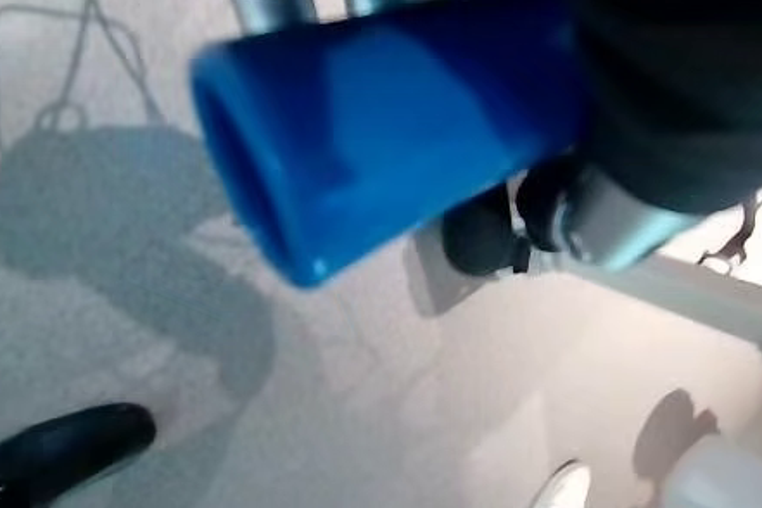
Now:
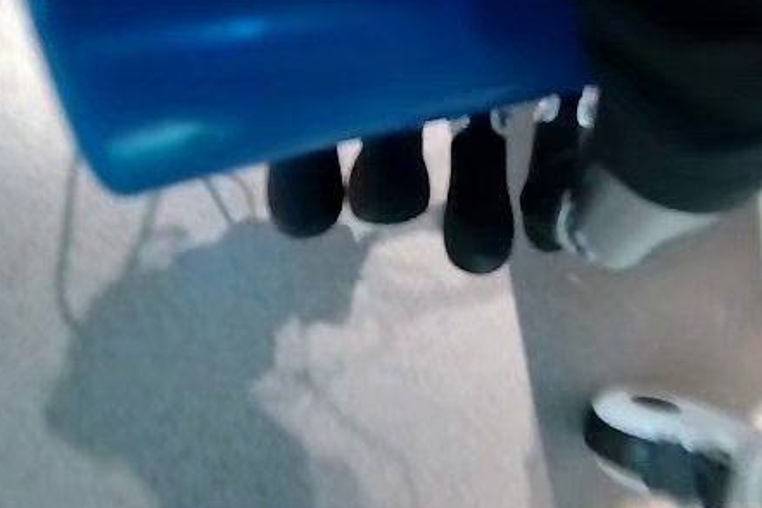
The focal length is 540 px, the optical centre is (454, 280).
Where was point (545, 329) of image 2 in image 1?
hidden
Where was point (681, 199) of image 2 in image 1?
on the gripper
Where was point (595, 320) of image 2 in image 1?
hidden
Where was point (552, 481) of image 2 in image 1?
[430, 275]
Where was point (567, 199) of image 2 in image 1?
on the gripper
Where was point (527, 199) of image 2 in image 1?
on the gripper
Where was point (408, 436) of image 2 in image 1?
hidden
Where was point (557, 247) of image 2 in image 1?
on the gripper
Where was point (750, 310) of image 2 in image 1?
hidden
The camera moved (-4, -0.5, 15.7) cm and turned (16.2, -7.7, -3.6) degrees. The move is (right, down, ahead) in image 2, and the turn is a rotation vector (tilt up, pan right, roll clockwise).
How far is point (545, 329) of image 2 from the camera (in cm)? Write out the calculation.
Same point in image 1: hidden, so can't triangulate
Depth ≈ 53.2 cm
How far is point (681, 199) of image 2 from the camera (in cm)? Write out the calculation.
Same point in image 1: it moves with the camera, so can't triangulate
Depth ≈ 8.0 cm
